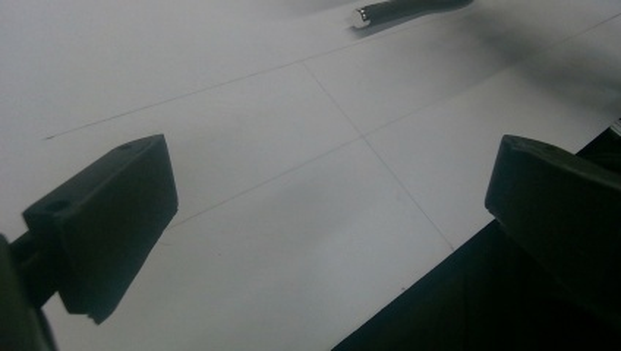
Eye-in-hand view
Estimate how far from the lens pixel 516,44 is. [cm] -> roughly 36.9 centimetres
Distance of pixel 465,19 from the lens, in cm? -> roughly 37.2 centimetres
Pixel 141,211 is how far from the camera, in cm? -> roughly 7.2 centimetres
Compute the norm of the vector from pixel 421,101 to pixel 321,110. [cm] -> roughly 9.7 centimetres
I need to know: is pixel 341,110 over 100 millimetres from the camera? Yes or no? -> yes
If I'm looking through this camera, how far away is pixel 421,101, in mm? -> roughly 289 millimetres
